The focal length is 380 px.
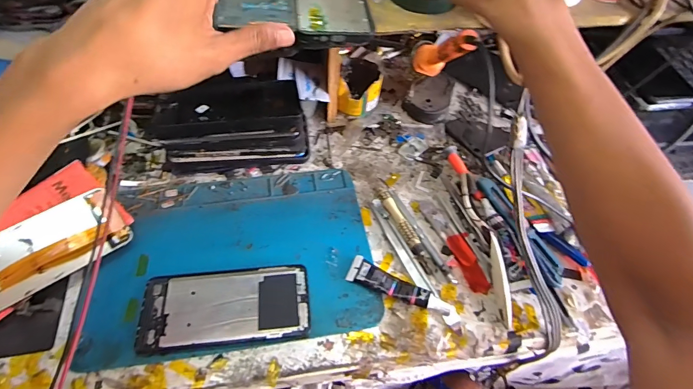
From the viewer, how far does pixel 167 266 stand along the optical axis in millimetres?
401

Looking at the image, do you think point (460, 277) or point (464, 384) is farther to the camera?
point (464, 384)

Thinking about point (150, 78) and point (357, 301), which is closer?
point (150, 78)

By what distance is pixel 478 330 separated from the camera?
0.385 metres

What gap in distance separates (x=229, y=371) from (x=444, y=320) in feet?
0.695

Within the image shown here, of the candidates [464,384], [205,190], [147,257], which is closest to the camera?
[147,257]

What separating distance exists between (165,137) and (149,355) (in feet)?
0.719

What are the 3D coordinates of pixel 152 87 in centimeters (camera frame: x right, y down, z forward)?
(-11.0, -6.1, 20.7)

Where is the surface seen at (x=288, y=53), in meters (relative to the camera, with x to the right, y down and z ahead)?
(-0.061, -0.147, 0.384)

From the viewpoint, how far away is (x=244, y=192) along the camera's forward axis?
455mm

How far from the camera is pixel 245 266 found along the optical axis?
406mm

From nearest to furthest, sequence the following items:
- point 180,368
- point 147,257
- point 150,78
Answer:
point 150,78 < point 180,368 < point 147,257

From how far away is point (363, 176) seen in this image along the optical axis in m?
0.486

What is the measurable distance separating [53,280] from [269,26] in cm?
33.3

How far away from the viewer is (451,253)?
0.430 m

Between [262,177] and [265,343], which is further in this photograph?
[262,177]

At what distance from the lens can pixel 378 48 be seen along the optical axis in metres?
0.615

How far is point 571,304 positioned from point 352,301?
0.228m

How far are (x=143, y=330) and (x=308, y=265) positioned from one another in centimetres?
16.8

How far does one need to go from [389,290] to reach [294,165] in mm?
199

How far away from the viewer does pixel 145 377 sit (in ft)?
1.118

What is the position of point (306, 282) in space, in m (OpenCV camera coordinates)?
(-0.042, 0.091, 0.394)

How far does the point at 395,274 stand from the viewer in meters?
0.414
